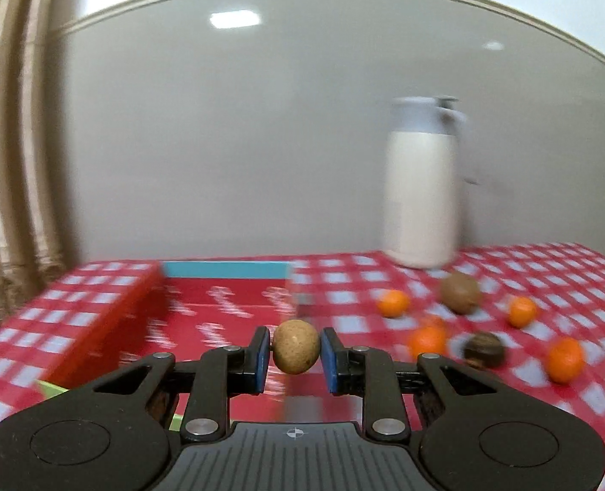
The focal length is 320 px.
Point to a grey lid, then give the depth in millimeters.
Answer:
(420, 117), 406 millimeters

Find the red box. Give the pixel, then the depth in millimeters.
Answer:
(215, 305), 366 millimeters

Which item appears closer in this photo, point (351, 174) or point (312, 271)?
point (312, 271)

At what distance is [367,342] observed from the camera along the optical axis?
0.976 ft

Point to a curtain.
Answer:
[10,168]

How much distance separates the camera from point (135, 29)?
451 mm

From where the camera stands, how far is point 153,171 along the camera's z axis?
0.537m

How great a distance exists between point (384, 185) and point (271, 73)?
0.934ft

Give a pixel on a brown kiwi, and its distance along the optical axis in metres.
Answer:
(460, 293), 0.322 metres

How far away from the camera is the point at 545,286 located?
0.373 metres

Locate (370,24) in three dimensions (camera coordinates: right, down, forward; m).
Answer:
(0.125, -0.405, 0.469)

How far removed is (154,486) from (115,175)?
62.7 cm

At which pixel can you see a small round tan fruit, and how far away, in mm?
(295,347), 125 mm

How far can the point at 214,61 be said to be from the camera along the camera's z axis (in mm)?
484

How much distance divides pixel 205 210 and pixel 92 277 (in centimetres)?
23.8

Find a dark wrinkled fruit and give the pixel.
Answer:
(484, 349)

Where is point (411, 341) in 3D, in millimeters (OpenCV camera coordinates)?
(94, 81, 253)

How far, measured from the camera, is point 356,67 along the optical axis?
19.44 inches

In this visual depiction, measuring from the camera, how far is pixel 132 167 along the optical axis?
0.532 metres

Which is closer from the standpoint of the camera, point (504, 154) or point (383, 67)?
point (383, 67)

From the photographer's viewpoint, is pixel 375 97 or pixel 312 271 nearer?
pixel 312 271

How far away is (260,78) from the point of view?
49.7 centimetres

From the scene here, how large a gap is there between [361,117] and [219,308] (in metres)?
0.393
